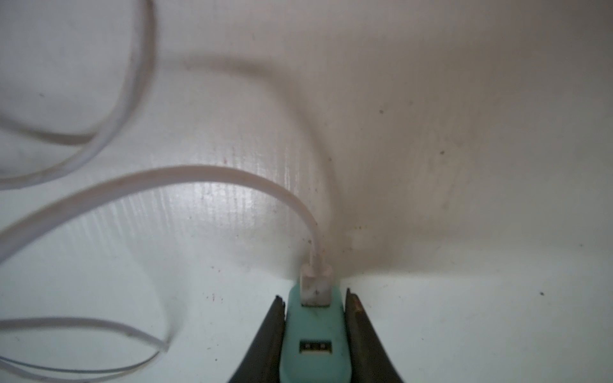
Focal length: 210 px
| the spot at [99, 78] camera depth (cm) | 7.2 |
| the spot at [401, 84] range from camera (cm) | 7.5 |
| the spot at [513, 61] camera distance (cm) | 7.2 |
